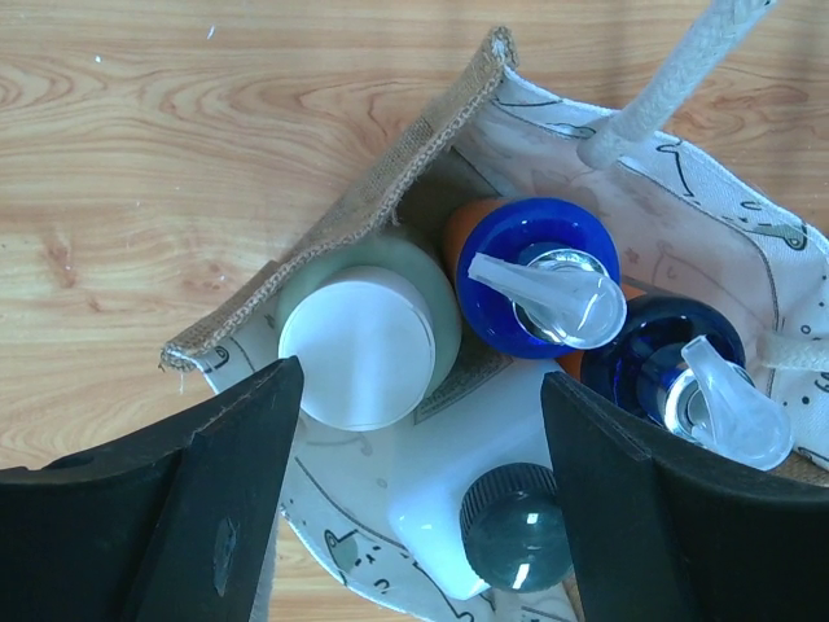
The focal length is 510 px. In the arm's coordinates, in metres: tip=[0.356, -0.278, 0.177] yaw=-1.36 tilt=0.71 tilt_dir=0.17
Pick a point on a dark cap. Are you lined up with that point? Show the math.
Dark cap: at (516, 525)
Going straight down, the gripper lands at: (419, 375)
Offset right in the picture ~ 0.026 m
Offset up in the picture ~ -0.035 m
Picture right, in the arm's axes = (cos(yaw), sin(yaw)) = (cos(-1.36), sin(-1.36)) = (0.209, -0.978)
Picture up, in the arm's axes = (-sin(yaw), cos(yaw)) = (0.978, 0.209)
Move = offset right * picture right + offset up * picture up = 0.026 * (0.209, -0.978) + (-0.035) * (0.978, 0.209) = (-0.029, -0.033) m
Target = tip + move = (0.356, -0.278) + (-0.029, -0.033) = (0.327, -0.311) m
Distance to move = sqrt((-0.029)**2 + (-0.033)**2) = 0.044 m
Lined up (within 0.02 m)? 0.044 >= 0.02, so no
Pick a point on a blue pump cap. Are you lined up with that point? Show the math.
Blue pump cap: at (544, 279)
Going straight down, the gripper lands at: (419, 375)
Offset right in the picture ~ 0.033 m
Offset up in the picture ~ 0.031 m
Picture right, in the arm's axes = (cos(yaw), sin(yaw)) = (cos(-1.36), sin(-1.36)) = (0.209, -0.978)
Picture up, in the arm's axes = (-sin(yaw), cos(yaw)) = (0.978, 0.209)
Move = offset right * picture right + offset up * picture up = 0.033 * (0.209, -0.978) + 0.031 * (0.978, 0.209) = (0.037, -0.026) m
Target = tip + move = (0.356, -0.278) + (0.037, -0.026) = (0.393, -0.304) m
Distance to move = sqrt(0.037**2 + (-0.026)**2) = 0.045 m
Lined up (within 0.02 m)? 0.045 >= 0.02, so no
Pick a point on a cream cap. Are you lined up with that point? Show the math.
Cream cap: at (356, 346)
Going straight down, the gripper lands at: (419, 375)
Offset right in the picture ~ -0.019 m
Offset up in the picture ~ 0.009 m
Picture right, in the arm's axes = (cos(yaw), sin(yaw)) = (cos(-1.36), sin(-1.36)) = (0.209, -0.978)
Picture up, in the arm's axes = (-sin(yaw), cos(yaw)) = (0.978, 0.209)
Move = offset right * picture right + offset up * picture up = -0.019 * (0.209, -0.978) + 0.009 * (0.978, 0.209) = (0.005, 0.020) m
Target = tip + move = (0.356, -0.278) + (0.005, 0.020) = (0.361, -0.258) m
Distance to move = sqrt(0.005**2 + 0.020**2) = 0.021 m
Lined up (within 0.02 m)? 0.021 >= 0.02, so no
